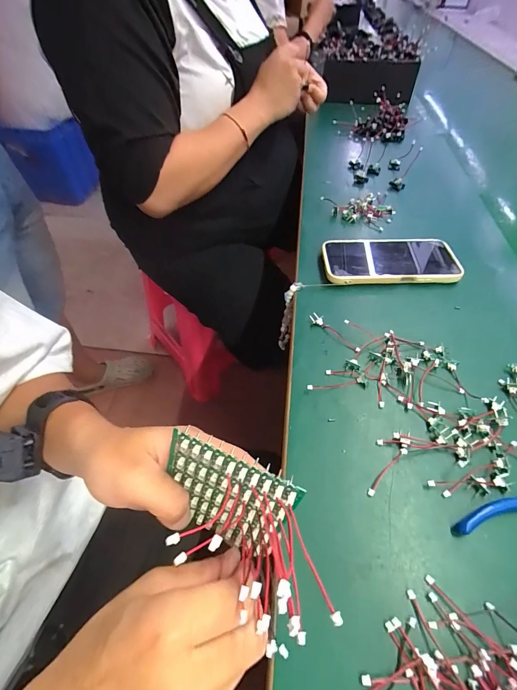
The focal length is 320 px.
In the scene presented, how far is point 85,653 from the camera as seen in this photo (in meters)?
0.16

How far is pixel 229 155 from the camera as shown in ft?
1.70

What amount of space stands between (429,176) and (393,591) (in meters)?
0.61

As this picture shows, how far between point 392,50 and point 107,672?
1.20m

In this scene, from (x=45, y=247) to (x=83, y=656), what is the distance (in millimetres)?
730

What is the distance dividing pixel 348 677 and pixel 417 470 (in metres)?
0.14

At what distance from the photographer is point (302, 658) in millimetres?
199

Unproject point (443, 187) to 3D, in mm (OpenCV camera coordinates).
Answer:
(333, -283, 579)

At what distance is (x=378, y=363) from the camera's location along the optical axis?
13.06 inches

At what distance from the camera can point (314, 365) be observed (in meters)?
0.34

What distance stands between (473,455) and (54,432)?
346 mm

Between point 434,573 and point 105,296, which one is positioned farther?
point 105,296

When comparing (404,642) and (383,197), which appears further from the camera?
(383,197)

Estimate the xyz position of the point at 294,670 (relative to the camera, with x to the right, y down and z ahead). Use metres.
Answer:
(0.022, 0.197, 0.195)

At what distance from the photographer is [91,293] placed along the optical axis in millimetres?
1449

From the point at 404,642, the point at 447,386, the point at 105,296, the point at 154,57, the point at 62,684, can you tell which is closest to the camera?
the point at 62,684

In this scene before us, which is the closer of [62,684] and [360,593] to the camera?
[62,684]

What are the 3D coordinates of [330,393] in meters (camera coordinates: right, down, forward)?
(0.070, 0.047, 0.311)

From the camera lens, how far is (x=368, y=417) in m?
0.30

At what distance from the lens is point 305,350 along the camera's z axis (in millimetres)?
350

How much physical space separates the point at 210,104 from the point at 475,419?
0.59 m

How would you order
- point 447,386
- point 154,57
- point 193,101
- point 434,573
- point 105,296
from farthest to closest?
point 105,296, point 193,101, point 154,57, point 447,386, point 434,573

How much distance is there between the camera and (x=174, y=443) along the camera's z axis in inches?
7.67
